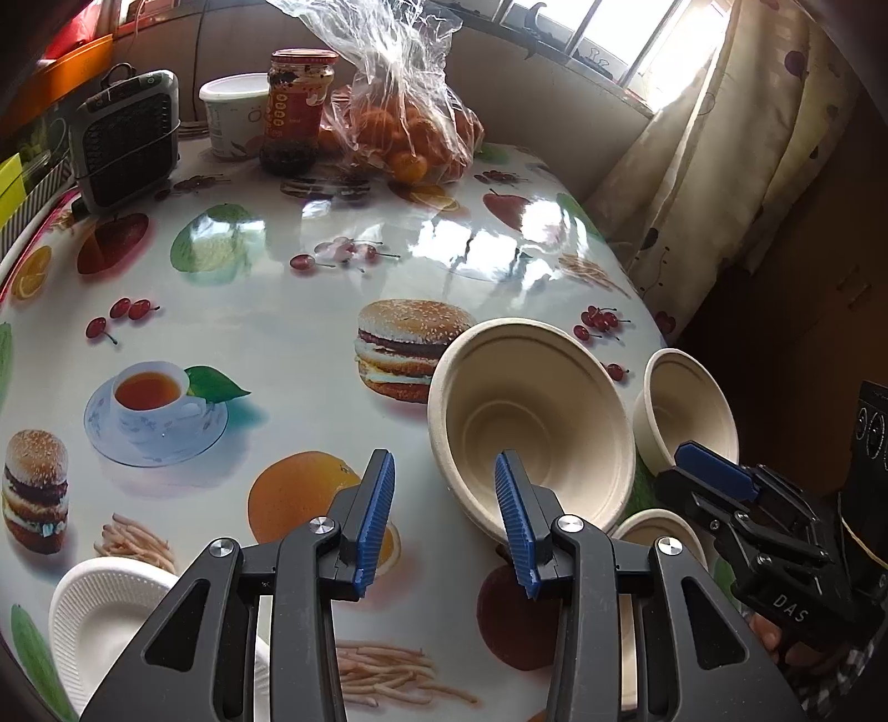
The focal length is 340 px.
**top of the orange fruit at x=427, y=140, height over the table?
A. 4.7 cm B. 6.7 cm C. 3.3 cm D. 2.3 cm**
B.

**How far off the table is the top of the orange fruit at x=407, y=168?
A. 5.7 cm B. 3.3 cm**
B.

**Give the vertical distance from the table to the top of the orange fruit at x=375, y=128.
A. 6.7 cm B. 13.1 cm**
A.

